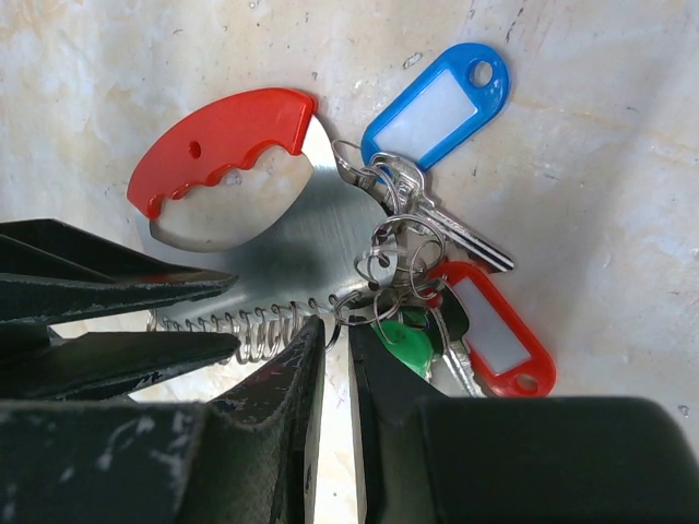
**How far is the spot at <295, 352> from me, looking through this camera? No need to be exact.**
Close to 10 centimetres.

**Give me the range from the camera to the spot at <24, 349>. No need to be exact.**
Estimated at 15 centimetres.

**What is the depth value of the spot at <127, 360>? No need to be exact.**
13 centimetres from the camera.

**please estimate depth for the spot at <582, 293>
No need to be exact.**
It's roughly 11 centimetres from the lens.

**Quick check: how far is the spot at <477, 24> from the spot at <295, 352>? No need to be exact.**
About 10 centimetres.

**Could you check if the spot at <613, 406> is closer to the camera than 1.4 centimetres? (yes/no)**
No

